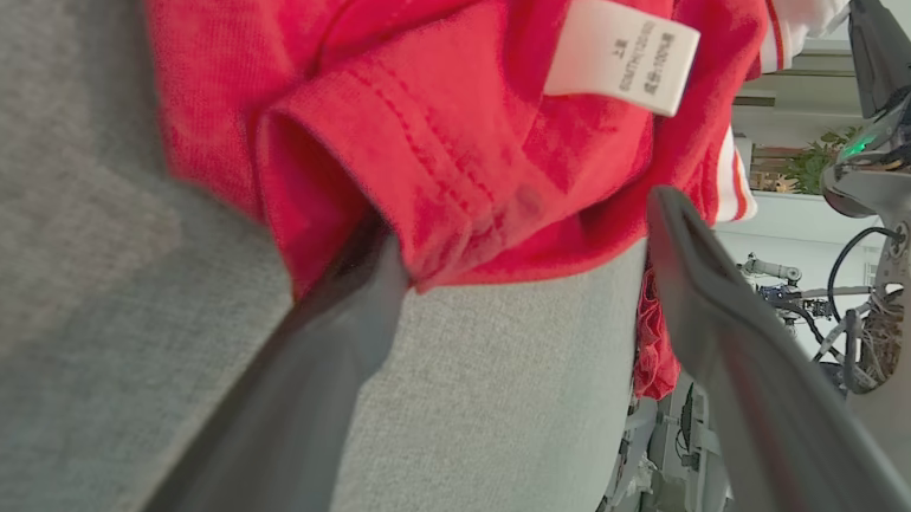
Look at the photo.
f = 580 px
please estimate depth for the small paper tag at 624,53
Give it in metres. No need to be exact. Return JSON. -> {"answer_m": 0.12}
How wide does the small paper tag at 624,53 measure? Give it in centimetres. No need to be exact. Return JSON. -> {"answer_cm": 2}
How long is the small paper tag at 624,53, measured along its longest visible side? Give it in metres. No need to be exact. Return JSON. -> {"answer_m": 0.03}
